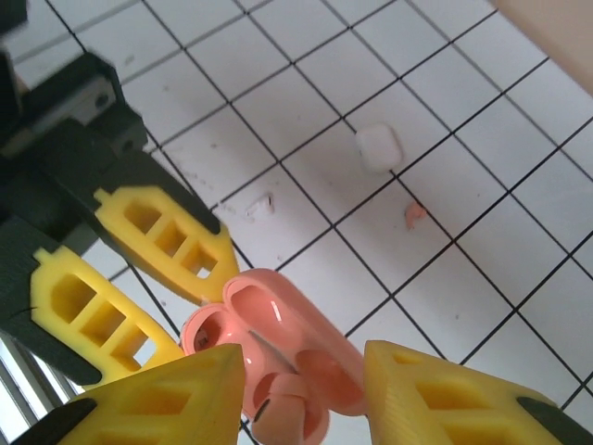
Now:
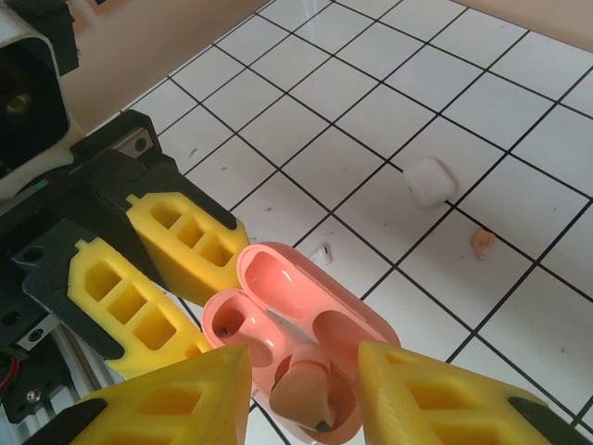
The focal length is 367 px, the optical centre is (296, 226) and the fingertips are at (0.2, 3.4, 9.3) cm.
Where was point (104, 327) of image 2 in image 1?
[78, 352]
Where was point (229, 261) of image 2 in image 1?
[212, 272]
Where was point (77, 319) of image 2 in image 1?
[45, 344]
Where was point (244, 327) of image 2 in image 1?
[223, 340]
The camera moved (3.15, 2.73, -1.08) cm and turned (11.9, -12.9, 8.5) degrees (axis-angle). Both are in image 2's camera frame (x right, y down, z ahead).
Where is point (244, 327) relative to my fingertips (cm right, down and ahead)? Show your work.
Match in image 1: (223, 340)
Lens distortion: small
Without the rotation = (223, 340) rotated by (-11.9, 12.9, -8.5) degrees = (329, 433)
Parallax in y = 433 - 327 = 106 px
Pixels from centre = 433 - 226 = 207 px
Depth = (focal length · move down - pixels from centre · move ahead) / parallax = (367 · 2.73 - 207 · (-1.08)) / 106 = (1001.91 - (-223.56)) / 106 = 1225.47 / 106 = 11.6 cm
Right of the camera = (x - centre x) · depth / focal length = (244 - 296) · 11.6 / 367 = -1.6 cm
Down from the camera = (y - centre y) · depth / focal length = (327 - 226) · 11.6 / 367 = 3.2 cm
Offset = (right, down, depth) - fingertips = (-1.6, 3.2, 11.6) - (0.2, 3.4, 9.3) = (-1.8, -0.2, 2.3) cm
Would closing now pinch that exact spot? no
